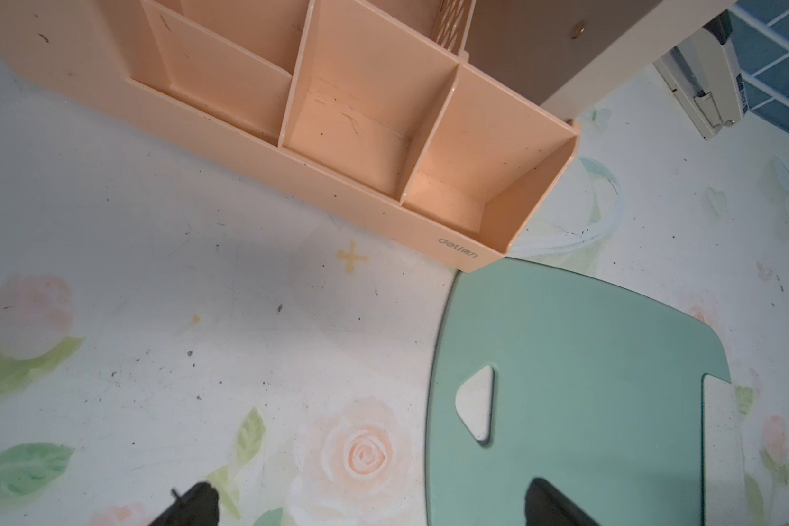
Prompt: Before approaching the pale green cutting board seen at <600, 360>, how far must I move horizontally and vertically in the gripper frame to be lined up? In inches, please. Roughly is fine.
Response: To center the pale green cutting board seen at <600, 360> on the tool axis, the gripper moves 8 in to the right and 4 in down.

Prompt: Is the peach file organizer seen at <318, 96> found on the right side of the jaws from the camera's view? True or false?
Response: False.

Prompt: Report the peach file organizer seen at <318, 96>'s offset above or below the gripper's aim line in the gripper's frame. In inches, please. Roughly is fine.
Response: For the arm to point straight at the peach file organizer seen at <318, 96>, its up/down shift in gripper coordinates is 4 in up.

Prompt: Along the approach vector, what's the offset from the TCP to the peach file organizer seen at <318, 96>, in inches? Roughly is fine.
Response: 7 in in the pointing direction.

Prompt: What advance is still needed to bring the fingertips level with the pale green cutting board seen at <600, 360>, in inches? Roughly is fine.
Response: Approx. 7 in.

